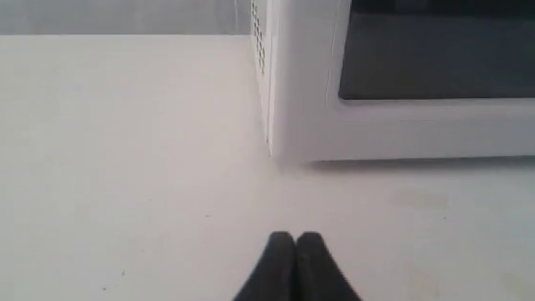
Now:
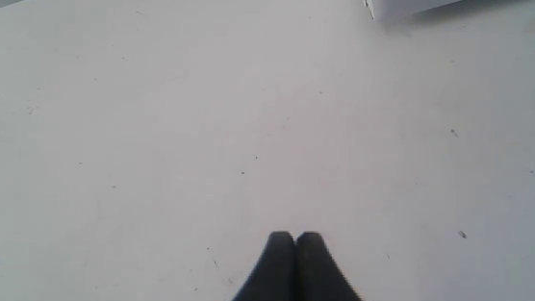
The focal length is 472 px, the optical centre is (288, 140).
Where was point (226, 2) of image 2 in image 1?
[136, 99]
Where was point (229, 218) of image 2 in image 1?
out of view
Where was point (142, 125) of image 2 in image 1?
[6, 209]
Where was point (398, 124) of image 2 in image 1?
hidden
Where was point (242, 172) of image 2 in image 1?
[104, 287]
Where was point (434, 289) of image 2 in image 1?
out of view
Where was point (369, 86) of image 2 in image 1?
[254, 219]
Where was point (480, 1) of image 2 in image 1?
[363, 163]
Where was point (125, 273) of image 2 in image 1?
out of view
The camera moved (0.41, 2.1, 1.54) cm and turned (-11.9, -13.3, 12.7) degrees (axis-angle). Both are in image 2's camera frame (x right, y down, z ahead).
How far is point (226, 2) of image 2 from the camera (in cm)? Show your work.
Match in image 1: (136, 99)
Lens distortion: small
Without the rotation = (136, 99) rotated by (11.9, 13.3, -12.7) degrees = (231, 24)
Parallax in y = 24 − 2 = 22 px
Pixels from centre = 24 − 140 = -116 px
Depth = (focal length × move down − pixels from centre × move ahead) ÷ parallax = (472 × 2.1 − (-116) × 1.54) ÷ 22 = (991.2 − (-178.64)) ÷ 22 = 1169.84 ÷ 22 = 53.2 cm
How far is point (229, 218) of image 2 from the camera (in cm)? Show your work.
Match in image 1: out of view, so can't triangulate
Depth ≈ 29.4 cm
